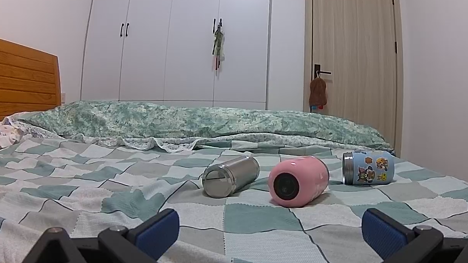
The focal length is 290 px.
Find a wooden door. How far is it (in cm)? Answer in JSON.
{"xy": [353, 53], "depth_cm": 235.0}
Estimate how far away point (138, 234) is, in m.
0.101
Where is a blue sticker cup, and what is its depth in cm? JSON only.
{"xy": [367, 168], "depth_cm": 60.8}
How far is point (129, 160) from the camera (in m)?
0.811
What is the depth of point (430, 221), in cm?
36.0
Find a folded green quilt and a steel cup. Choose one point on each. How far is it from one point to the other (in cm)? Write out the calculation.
Folded green quilt: pixel (195, 122), depth ≈ 117.5 cm
Steel cup: pixel (230, 175), depth ≈ 51.3 cm
Gap across the image ≈ 28.0 cm
Depth gap = 117.5 - 51.3 = 66.2 cm
Distance = √(gap across the image² + depth gap²) = √(28.0² + 66.2²) = 71.9 cm
